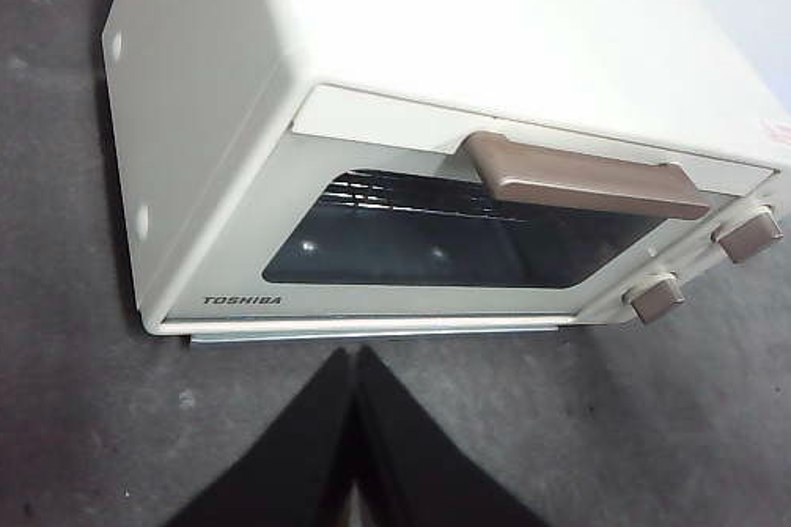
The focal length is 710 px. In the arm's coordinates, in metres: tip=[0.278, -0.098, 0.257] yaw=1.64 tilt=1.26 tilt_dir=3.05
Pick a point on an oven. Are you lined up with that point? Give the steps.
Oven: pixel (437, 51)
Spot straight below the gripper: below the image
Offset right in the image ≈ 0.042 m
Offset up in the image ≈ 0.168 m
Image right, in the arm's axes = (cos(yaw), sin(yaw)) = (cos(1.64), sin(1.64)) = (-0.069, 0.998)
Image up, in the arm's axes = (-sin(yaw), cos(yaw)) = (-0.998, -0.069)
Move = offset right · image right + offset up · image up = 0.042 · (-0.069, 0.998) + 0.168 · (-0.998, -0.069) = (-0.171, 0.030) m
Goal = tip + move = (0.278, -0.098) + (-0.171, 0.030) = (0.107, -0.068) m
Distance to move = √((-0.171)² + 0.030²) = 0.174 m
Lined up (within 0.02 m)? 0.174 ≥ 0.02, so no
